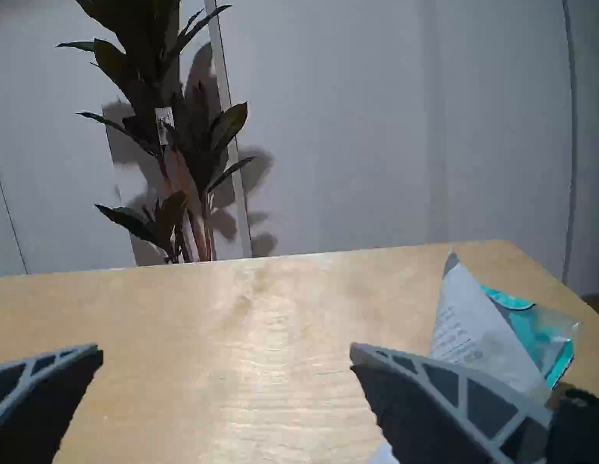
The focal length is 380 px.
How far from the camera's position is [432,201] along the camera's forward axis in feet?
5.364

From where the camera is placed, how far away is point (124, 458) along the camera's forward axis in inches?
8.17

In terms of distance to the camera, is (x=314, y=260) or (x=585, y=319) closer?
(x=585, y=319)

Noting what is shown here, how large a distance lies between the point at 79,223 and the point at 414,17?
1748mm

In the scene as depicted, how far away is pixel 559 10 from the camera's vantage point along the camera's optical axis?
125.9 cm

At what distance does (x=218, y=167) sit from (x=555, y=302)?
1252 mm

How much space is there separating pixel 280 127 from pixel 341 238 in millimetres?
558

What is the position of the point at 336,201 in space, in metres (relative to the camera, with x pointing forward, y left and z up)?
(1.672, -0.166, 0.136)

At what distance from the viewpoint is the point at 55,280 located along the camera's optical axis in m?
0.516

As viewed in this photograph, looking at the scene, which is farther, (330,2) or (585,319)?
(330,2)

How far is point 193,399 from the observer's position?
26.0cm

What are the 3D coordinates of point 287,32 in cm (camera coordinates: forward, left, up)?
(148.2, 3.5, 80.1)

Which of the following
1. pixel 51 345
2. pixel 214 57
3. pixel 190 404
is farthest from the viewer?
pixel 214 57

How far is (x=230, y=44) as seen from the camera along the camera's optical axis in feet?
4.911

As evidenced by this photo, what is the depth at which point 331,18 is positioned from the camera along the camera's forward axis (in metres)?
1.463

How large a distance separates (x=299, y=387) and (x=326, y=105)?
1442 millimetres

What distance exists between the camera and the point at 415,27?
4.802 feet

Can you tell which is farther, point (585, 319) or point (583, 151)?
point (583, 151)

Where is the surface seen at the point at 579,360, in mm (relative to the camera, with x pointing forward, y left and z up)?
(262, -206, -91)

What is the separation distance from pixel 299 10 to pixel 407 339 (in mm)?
1497

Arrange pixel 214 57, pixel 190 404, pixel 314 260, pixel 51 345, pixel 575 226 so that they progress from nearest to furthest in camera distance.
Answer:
1. pixel 190 404
2. pixel 51 345
3. pixel 314 260
4. pixel 214 57
5. pixel 575 226

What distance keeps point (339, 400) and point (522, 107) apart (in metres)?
1.469

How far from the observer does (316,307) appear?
0.382 m
